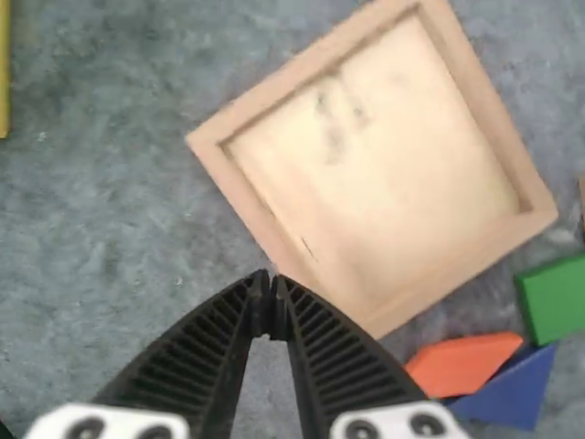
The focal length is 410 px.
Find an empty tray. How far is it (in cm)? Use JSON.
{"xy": [311, 74], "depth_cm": 18.4}
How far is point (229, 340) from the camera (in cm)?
9.8
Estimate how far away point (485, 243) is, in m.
0.197
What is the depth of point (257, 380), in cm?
20.5
